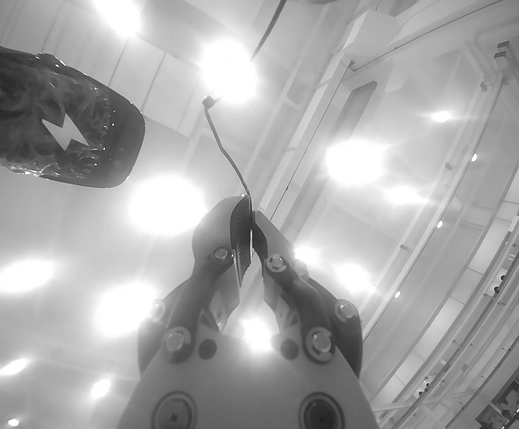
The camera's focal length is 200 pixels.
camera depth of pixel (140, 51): 334cm
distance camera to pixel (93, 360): 379cm
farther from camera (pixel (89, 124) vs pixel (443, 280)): pixel (443, 280)
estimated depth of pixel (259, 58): 402cm
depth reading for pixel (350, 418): 5cm
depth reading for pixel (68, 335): 352cm
